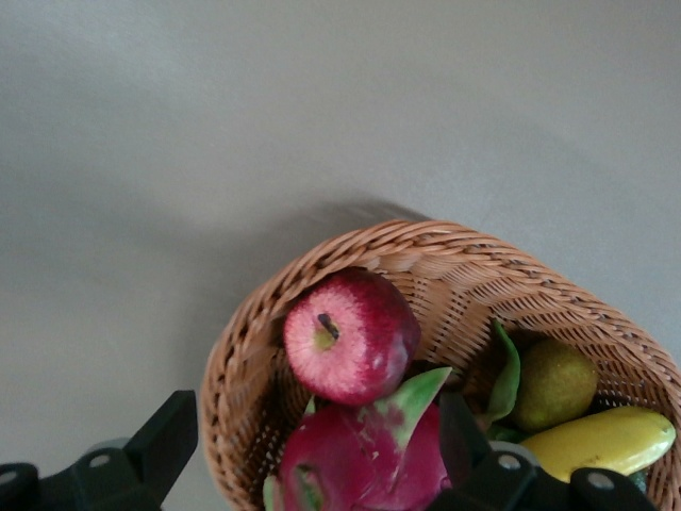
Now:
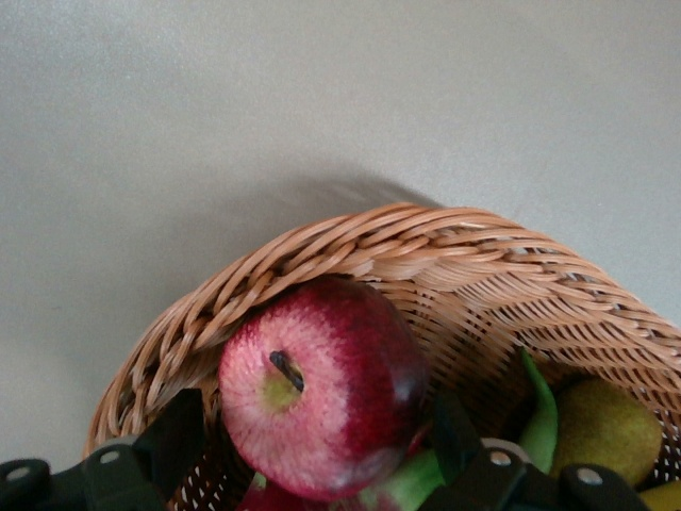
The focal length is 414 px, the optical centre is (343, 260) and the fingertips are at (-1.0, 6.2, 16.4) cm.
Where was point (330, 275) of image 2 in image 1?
[352, 267]
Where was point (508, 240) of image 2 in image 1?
[466, 239]
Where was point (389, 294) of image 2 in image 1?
[394, 282]
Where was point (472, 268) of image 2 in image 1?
[446, 260]
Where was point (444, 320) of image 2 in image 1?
[435, 300]
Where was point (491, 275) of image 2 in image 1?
[460, 264]
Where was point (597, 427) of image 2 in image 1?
[546, 370]
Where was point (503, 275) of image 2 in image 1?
[468, 263]
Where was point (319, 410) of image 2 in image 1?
[349, 345]
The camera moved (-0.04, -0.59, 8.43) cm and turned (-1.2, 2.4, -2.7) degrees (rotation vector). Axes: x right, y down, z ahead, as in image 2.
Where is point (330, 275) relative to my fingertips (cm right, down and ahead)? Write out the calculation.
Match in image 1: (352, 267)
Lens distortion: small, but the shift is too small to rely on once the turn is undone
Depth ≈ 14.6 cm
Right of the camera = (x - centre x) · depth / focal length = (330 - 343) · 14.6 / 414 = -0.5 cm
Down from the camera = (y - centre y) · depth / focal length = (275 - 260) · 14.6 / 414 = 0.5 cm
Offset = (right, down, depth) - fingertips = (-0.5, 0.5, 14.6) - (-1.0, 6.2, 16.4) = (0.5, -5.7, -1.8) cm
If I closed now, would that point be between the fingertips? no
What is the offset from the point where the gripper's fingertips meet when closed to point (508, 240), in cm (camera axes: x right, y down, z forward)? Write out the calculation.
Match in image 1: (466, 239)
Lens distortion: small
With the camera's turn undone = (466, 239) rotated by (1.2, -2.4, 2.7) degrees = (449, 236)
Disparity in x = 449 - 508 = -59 px
Pixels from centre = 449 - 343 = 106 px
Depth = (focal length · move right - pixels from centre · move ahead) / disparity = (414 · (-0.04) - 106 · 8.43) / (-59) = (-16.56 - 893.58) / (-59) = -910.14 / (-59) = 15.4 cm
Right of the camera = (x - centre x) · depth / focal length = (508 - 343) · 15.4 / 414 = 6.1 cm
Down from the camera = (y - centre y) · depth / focal length = (240 - 260) · 15.4 / 414 = -0.7 cm
Offset = (right, down, depth) - fingertips = (6.1, -0.7, 15.4) - (-1.0, 6.2, 16.4) = (7.1, -6.9, -1.0) cm
If I closed now, would that point be between the fingertips? no
